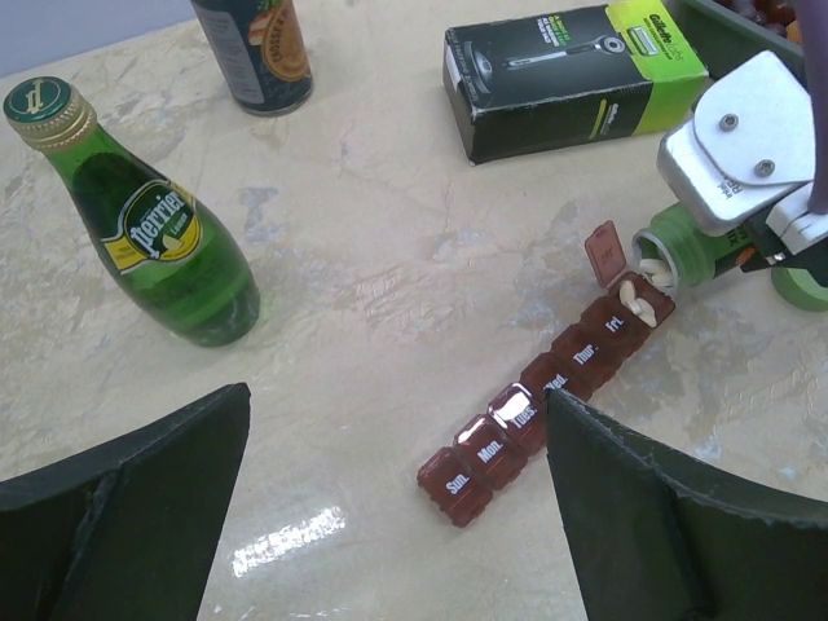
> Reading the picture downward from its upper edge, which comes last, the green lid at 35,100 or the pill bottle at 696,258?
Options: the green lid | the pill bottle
the pill bottle
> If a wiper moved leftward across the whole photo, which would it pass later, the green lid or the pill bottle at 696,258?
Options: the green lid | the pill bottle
the green lid
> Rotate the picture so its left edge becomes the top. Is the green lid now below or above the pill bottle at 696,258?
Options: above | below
above
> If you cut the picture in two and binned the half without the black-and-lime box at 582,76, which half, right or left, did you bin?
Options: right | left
left
